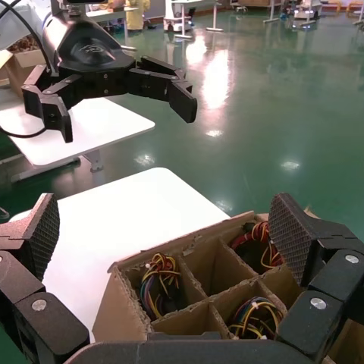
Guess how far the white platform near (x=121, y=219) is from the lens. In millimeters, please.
Depth: 939 mm.
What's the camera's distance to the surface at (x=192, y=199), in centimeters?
103.8 cm.
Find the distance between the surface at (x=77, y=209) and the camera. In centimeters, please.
Roughly 97.5 cm.
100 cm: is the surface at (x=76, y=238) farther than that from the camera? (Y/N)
N
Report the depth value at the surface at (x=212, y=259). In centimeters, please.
About 55.4 cm from the camera.
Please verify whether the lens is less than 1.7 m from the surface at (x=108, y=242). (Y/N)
Y
